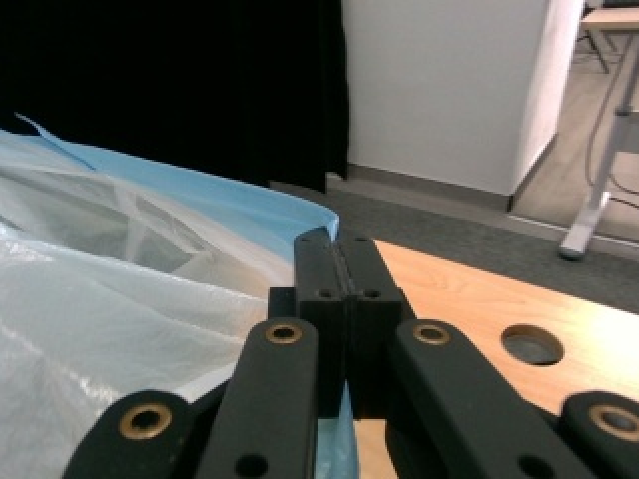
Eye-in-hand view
Which is nearest the camera out of the spot at (x=586, y=194) and the spot at (x=402, y=350)? The spot at (x=402, y=350).
Report the depth difference of the spot at (x=586, y=76) with respect to the spot at (x=54, y=124). (in m) 2.04 m.
What's the distance to the spot at (x=368, y=66) from the camera position (m)? 1.79 m.
Depth to the spot at (x=614, y=222), please. (in m) 1.65 m.
What depth does the camera see the spot at (x=410, y=54) at (m)? 1.68 m.
Next, the distance between the spot at (x=586, y=194) and the spot at (x=54, y=124). (in m) 1.93 m.
